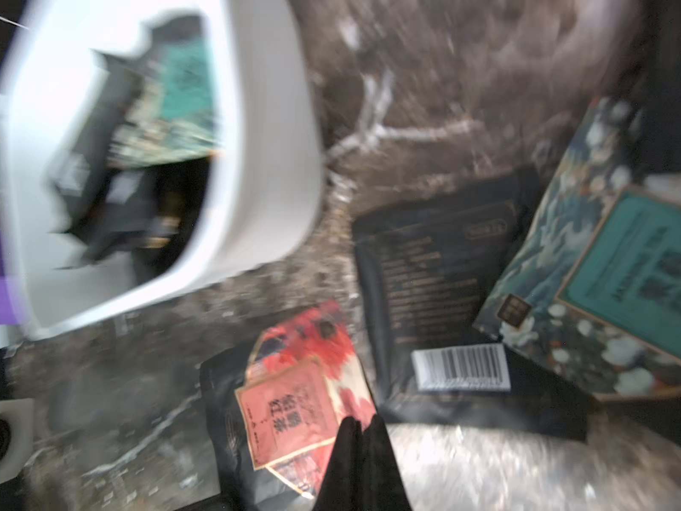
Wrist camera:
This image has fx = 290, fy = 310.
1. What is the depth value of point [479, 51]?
11.0 centimeters
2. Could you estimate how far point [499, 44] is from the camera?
10.6 centimeters
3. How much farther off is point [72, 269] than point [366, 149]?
9.5 centimeters
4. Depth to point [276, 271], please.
17.0 centimeters
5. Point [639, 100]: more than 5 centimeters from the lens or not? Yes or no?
yes
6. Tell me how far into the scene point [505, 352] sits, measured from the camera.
10.2 centimeters
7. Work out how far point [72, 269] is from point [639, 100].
33.6 centimeters
